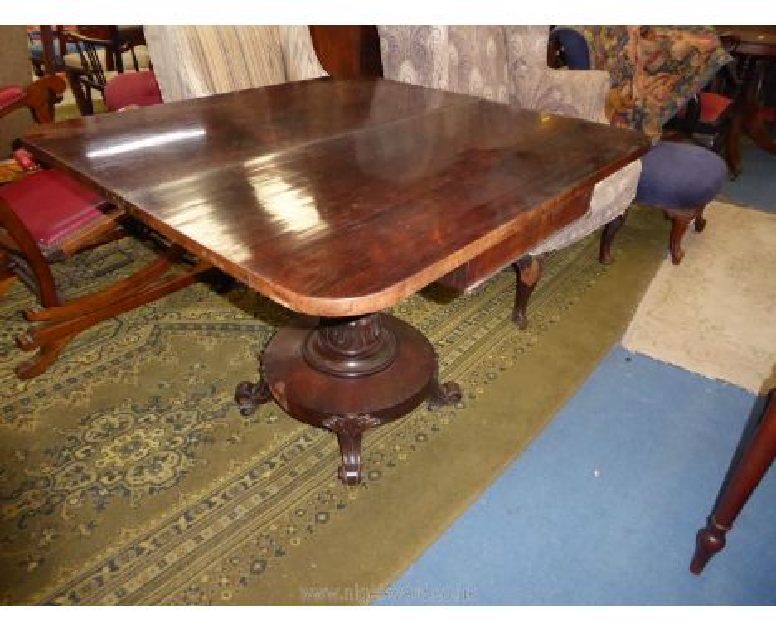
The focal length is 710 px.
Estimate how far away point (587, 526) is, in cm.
181.6
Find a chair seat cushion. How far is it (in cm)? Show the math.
Position in the image: (680, 176)
Edge pixels: (639, 181), (727, 171)
Size in the image = √((727 − 639)² + (181 − 171)²) = 89 px
Actual size ≈ 33.5 cm
Depth = focal length × actual size ÷ size in the image = 710 × 33.5 ÷ 89 = 267.2 cm
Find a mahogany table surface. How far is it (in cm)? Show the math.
Position in the image: (335, 179)
Edge pixels: (22, 140), (639, 154)
Size in the image = √((639 − 22)² + (154 − 140)²) = 617 px
Actual size ≈ 138.3 cm
Depth = focal length × actual size ÷ size in the image = 710 × 138.3 ÷ 617 = 159.1 cm
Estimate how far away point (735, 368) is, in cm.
232.5
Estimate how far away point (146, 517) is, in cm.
178.7
